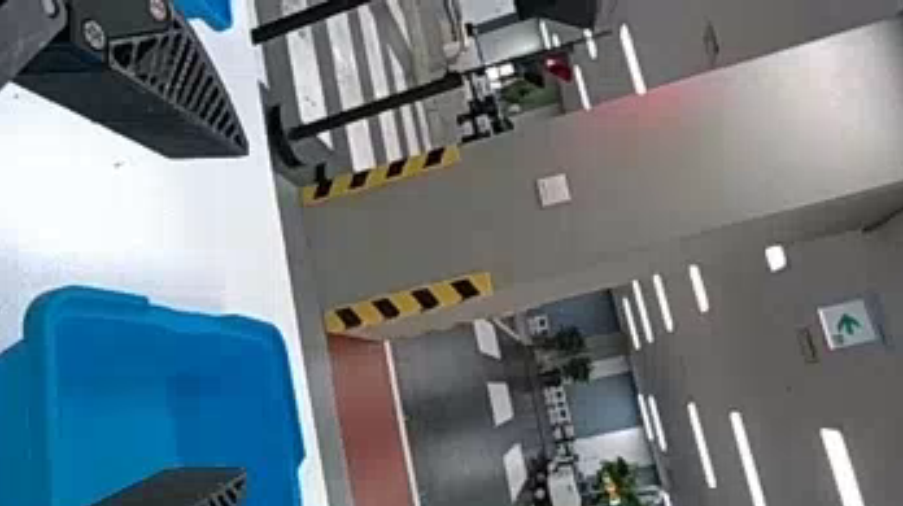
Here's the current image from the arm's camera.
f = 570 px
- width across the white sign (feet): 0.8
